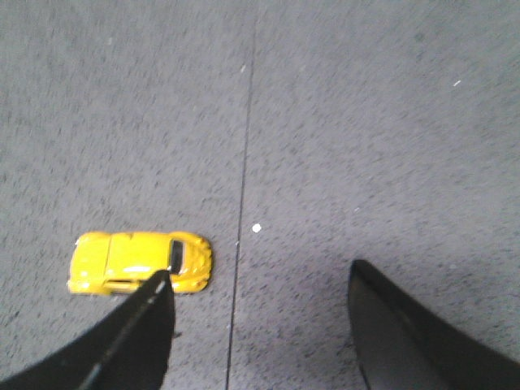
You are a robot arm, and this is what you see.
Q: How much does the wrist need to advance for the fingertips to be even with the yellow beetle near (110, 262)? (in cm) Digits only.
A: 15.3
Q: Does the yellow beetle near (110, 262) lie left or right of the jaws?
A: left
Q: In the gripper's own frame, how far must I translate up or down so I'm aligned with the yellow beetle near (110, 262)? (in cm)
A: down 8.2
